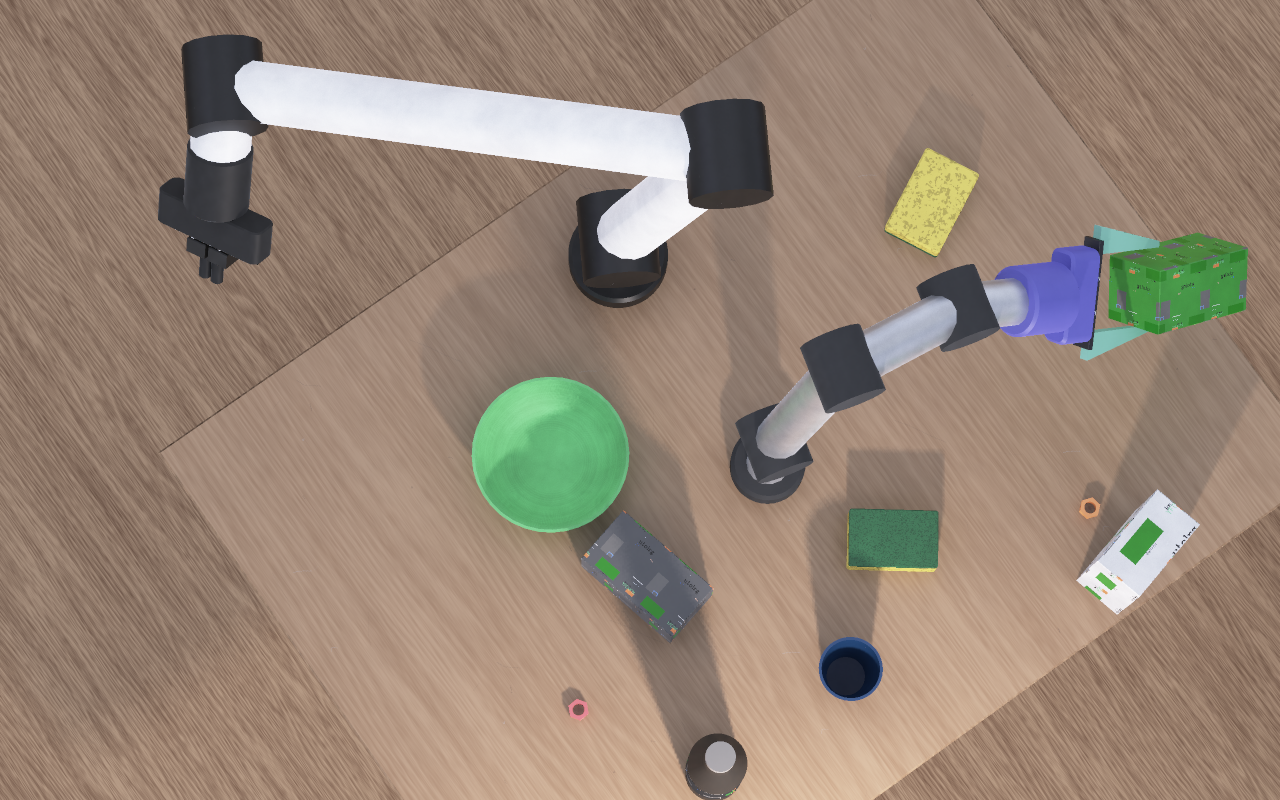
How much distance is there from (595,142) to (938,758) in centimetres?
147.9

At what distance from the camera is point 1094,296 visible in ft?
11.704

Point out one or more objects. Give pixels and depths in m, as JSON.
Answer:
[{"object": "sponge", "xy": [892, 540], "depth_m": 3.839}]

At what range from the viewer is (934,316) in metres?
3.440

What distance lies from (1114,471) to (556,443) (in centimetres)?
59.1

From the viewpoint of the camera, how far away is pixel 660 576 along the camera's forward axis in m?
3.791

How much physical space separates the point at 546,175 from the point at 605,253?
1089 mm

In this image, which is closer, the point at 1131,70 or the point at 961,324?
the point at 961,324

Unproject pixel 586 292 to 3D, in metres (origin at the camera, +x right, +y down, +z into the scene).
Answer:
(-0.057, -0.114, 3.886)

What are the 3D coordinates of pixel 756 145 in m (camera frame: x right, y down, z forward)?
(0.109, -0.239, 3.455)

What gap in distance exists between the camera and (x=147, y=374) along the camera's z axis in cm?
480.1

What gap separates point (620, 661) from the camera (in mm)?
3849

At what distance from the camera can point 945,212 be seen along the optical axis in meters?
3.907

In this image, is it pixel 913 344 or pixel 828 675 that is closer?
pixel 913 344

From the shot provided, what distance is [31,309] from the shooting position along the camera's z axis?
481.4 cm

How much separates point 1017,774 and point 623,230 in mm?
1307

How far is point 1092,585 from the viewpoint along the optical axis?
12.555 ft
